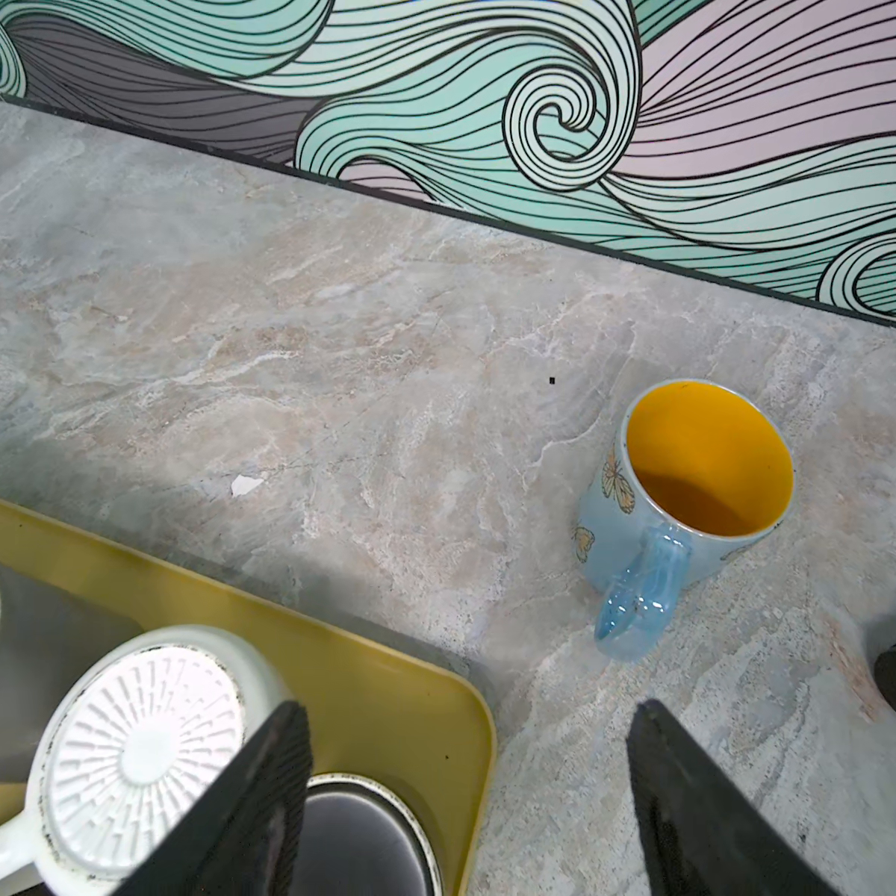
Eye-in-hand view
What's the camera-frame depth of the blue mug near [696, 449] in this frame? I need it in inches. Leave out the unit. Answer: 11.7
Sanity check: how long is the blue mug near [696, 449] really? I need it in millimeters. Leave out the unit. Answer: 128
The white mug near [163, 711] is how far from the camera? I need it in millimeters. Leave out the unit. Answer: 199
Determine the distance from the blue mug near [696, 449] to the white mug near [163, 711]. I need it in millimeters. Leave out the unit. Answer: 289
